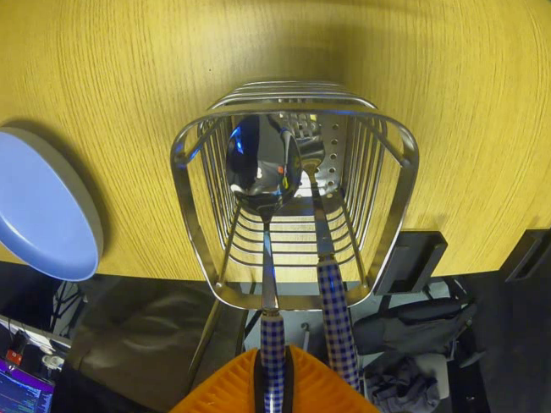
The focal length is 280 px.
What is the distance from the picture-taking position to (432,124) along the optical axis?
0.538 feet

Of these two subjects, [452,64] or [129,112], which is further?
[129,112]

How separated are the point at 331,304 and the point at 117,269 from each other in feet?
0.900

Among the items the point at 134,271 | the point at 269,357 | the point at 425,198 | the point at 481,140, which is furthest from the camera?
the point at 134,271

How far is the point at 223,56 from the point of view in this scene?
0.148 metres

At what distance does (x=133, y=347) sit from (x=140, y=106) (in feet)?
1.270

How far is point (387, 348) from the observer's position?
0.891m

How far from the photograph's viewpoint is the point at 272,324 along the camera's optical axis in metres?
0.114

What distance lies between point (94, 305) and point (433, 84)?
2.112 ft

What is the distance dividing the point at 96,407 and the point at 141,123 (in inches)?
16.81

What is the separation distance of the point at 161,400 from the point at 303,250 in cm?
31.5

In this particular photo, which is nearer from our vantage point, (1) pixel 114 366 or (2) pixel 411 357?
(1) pixel 114 366

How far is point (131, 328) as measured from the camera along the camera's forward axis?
369 millimetres

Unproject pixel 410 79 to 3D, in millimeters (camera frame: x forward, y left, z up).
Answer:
(147, -86, 97)

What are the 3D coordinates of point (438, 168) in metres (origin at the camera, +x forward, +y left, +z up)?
(0.185, -0.123, 0.037)

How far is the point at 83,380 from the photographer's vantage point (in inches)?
10.36

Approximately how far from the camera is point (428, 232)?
22.1 centimetres

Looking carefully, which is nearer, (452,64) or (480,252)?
(452,64)

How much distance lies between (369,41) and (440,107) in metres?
0.069

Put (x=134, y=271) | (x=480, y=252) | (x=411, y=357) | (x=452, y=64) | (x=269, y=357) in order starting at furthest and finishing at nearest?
(x=411, y=357), (x=134, y=271), (x=480, y=252), (x=452, y=64), (x=269, y=357)

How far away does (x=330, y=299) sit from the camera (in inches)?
4.68

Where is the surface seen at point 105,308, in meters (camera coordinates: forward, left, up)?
(0.432, 0.335, -0.216)

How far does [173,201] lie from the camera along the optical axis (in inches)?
8.78
